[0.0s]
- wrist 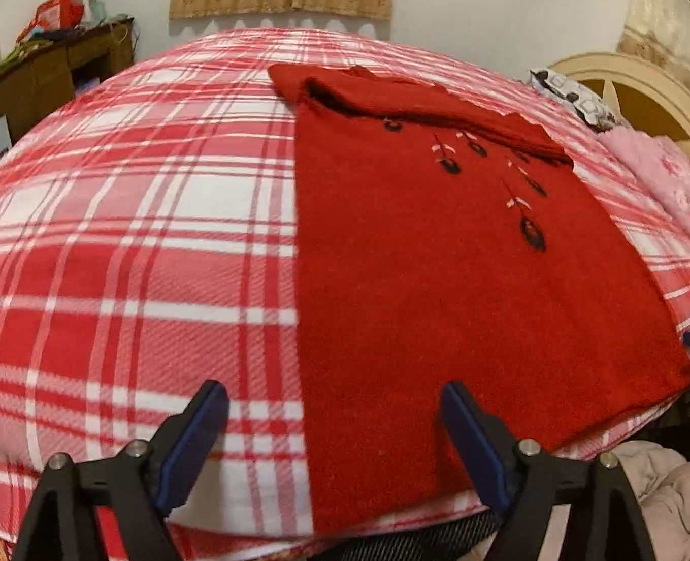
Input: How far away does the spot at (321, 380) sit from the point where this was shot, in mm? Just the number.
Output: 114
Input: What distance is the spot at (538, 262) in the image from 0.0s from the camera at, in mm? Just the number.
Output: 178
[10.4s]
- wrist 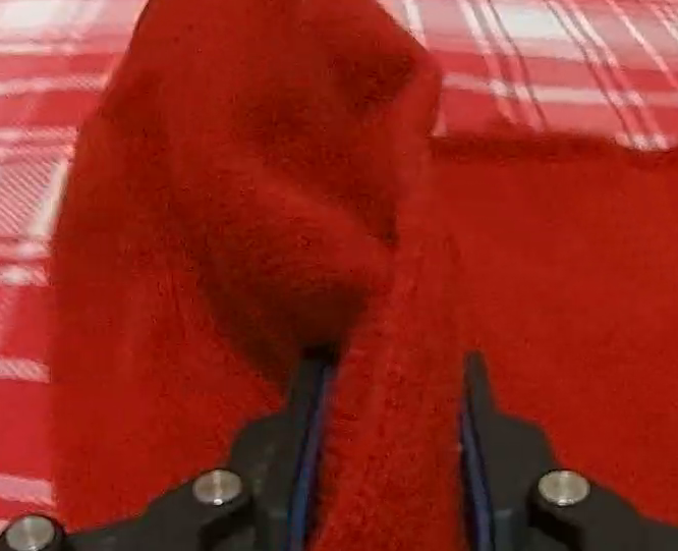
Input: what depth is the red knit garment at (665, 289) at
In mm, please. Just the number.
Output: 204
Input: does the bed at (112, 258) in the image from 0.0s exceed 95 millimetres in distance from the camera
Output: Yes.
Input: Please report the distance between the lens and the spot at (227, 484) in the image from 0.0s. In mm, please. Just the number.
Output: 85
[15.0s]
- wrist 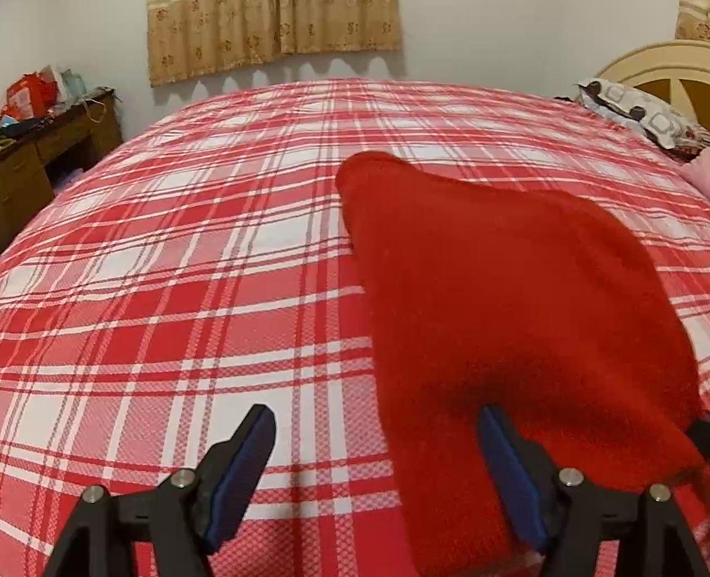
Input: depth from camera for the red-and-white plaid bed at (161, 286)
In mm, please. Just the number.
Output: 224
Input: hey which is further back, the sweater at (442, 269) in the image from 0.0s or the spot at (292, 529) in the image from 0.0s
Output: sweater at (442, 269) in the image from 0.0s
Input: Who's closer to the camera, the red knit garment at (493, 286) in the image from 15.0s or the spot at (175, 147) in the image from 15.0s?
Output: red knit garment at (493, 286) in the image from 15.0s
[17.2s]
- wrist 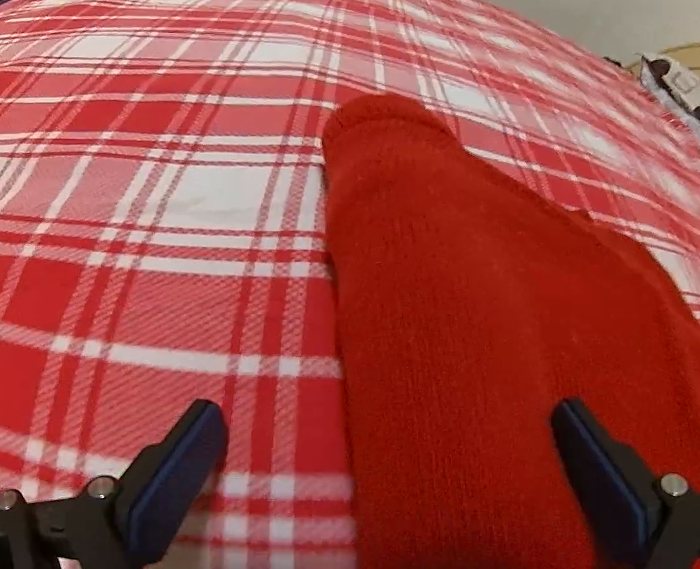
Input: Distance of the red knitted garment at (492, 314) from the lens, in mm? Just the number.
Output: 106
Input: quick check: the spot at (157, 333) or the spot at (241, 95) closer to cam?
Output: spot at (157, 333)
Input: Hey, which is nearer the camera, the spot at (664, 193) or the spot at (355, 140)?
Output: spot at (355, 140)
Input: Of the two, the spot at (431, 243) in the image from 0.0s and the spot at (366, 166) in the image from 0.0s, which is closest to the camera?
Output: spot at (431, 243) in the image from 0.0s
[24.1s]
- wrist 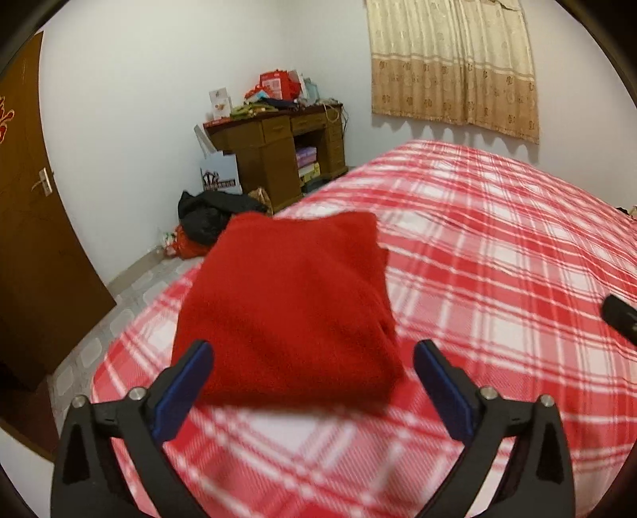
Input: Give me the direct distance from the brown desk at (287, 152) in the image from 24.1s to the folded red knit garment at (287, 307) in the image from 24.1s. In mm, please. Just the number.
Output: 1610
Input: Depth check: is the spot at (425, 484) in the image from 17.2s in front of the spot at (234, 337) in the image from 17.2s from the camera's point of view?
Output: Yes.
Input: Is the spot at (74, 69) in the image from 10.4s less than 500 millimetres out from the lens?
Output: Yes.
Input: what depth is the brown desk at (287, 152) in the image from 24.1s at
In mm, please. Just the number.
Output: 1535
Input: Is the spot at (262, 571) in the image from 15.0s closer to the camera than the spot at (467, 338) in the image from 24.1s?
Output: Yes.
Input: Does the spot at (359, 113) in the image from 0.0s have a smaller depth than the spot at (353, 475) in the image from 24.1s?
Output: No.
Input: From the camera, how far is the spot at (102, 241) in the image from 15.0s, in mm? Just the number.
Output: 290
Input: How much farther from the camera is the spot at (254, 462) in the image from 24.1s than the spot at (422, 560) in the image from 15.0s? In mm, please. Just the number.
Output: 40
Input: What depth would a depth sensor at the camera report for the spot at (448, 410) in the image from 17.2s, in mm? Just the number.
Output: 91
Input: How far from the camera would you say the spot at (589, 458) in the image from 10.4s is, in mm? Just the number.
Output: 159
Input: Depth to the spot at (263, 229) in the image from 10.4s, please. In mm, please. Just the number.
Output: 117
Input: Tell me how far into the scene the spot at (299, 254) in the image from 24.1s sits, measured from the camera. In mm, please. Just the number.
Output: 229
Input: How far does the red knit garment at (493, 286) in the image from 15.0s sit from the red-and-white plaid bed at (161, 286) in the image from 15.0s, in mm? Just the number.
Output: 222
